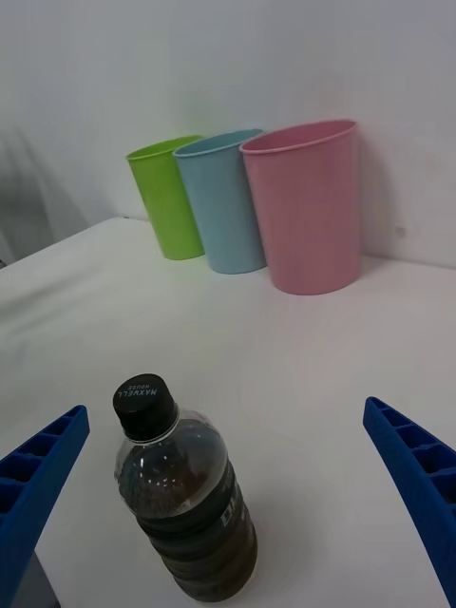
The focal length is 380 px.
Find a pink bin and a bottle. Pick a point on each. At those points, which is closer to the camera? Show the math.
Pink bin: at (304, 195), depth ≈ 49.4 cm
Bottle: at (180, 480), depth ≈ 20.5 cm
Comparison: 20.5 < 49.4
Answer: bottle
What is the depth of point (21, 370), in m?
0.587
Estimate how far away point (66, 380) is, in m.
0.537
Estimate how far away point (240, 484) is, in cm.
34.0
